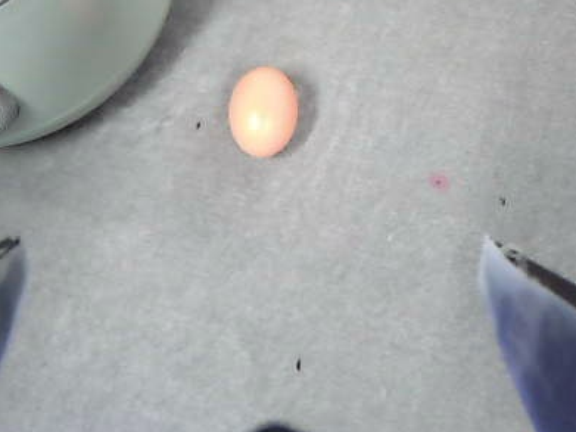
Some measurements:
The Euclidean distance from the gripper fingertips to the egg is twenty-six centimetres.
